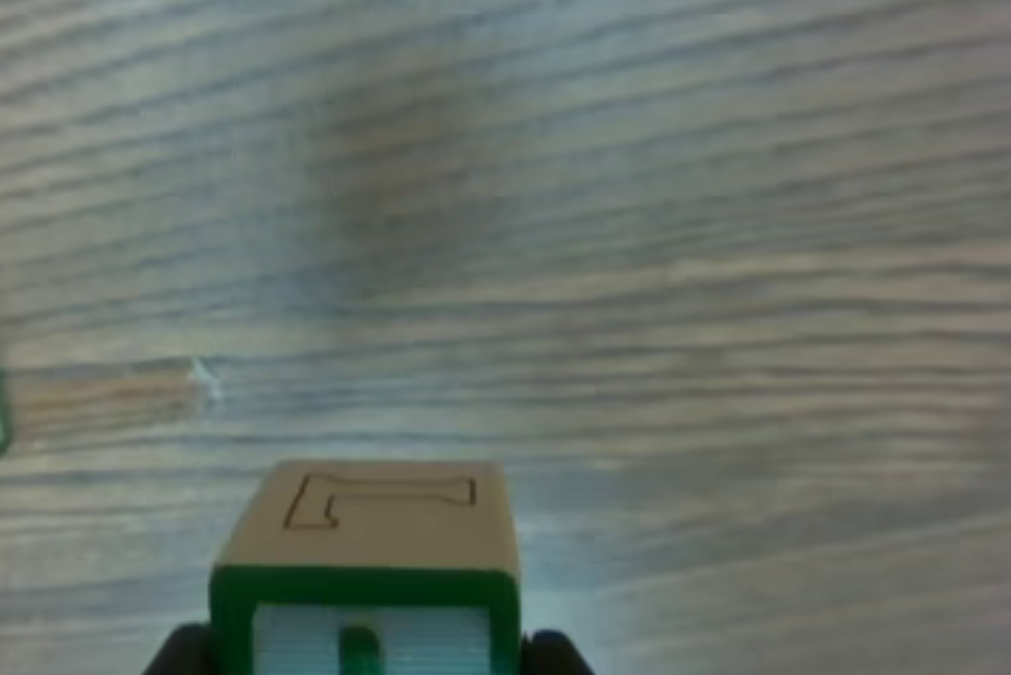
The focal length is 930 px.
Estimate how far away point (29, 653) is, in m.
0.267
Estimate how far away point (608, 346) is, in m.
0.240
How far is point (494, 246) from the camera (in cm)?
23.2
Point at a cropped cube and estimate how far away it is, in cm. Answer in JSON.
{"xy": [365, 582], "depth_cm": 8.0}
